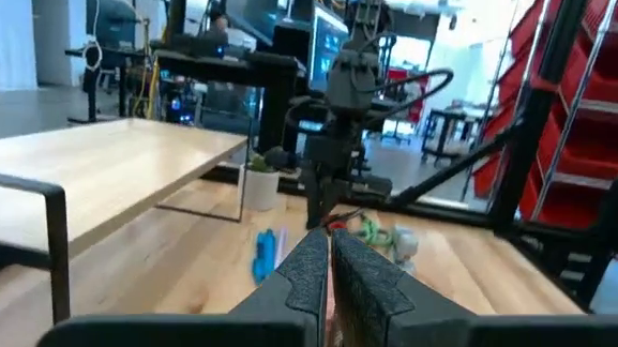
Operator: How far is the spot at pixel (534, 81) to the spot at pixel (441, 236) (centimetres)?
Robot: Around 35.5 cm.
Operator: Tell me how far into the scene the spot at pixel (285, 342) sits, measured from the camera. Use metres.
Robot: 0.034 m from the camera.
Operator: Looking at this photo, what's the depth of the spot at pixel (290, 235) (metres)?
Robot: The depth is 0.573 m.
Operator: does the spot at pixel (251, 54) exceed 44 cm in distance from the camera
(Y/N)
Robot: Y
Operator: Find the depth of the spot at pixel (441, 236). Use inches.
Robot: Close to 26.7 in.
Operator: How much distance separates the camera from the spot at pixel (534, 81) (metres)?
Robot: Looks like 0.695 m.
